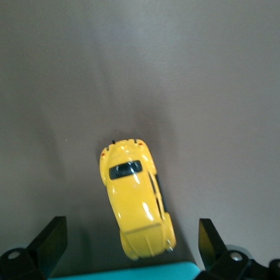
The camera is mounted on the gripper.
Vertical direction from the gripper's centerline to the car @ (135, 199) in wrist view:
up
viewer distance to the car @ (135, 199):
7 inches
